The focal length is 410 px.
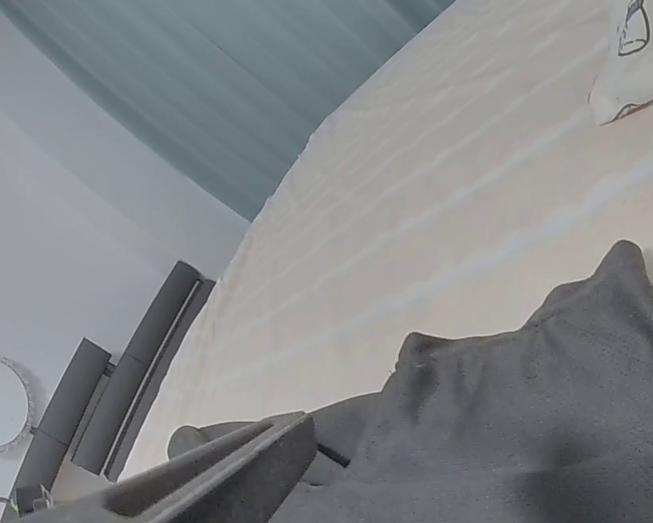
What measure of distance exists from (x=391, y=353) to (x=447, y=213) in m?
0.106

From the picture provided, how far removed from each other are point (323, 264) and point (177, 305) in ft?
6.963

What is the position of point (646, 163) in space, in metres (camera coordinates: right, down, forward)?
(0.140, -0.043, 0.143)

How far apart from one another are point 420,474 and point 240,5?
191.1 cm

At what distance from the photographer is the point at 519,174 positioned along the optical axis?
23.2 centimetres

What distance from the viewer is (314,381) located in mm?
330

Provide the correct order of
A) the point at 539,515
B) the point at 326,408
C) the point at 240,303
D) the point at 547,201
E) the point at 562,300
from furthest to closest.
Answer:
the point at 240,303 → the point at 326,408 → the point at 547,201 → the point at 562,300 → the point at 539,515

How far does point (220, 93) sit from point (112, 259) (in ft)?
3.586

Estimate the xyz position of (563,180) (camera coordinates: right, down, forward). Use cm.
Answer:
(12.4, -4.2, 19.2)

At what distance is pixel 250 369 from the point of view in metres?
0.498

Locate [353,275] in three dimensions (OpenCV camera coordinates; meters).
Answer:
(0.024, 0.013, 0.377)

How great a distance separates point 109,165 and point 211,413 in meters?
2.272

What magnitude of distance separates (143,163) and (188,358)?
192.3cm

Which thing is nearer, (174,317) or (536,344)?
(536,344)

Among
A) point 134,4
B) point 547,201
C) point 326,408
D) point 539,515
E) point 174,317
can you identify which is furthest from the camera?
point 174,317

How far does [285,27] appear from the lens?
5.351ft

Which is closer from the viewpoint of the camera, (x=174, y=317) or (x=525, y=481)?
(x=525, y=481)

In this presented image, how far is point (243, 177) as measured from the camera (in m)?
2.473

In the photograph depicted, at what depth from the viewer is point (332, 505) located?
20.7 centimetres

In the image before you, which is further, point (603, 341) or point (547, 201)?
point (547, 201)

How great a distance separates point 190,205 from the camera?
2594mm

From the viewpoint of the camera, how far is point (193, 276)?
98.15 inches

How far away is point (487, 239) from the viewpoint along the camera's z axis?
0.227m
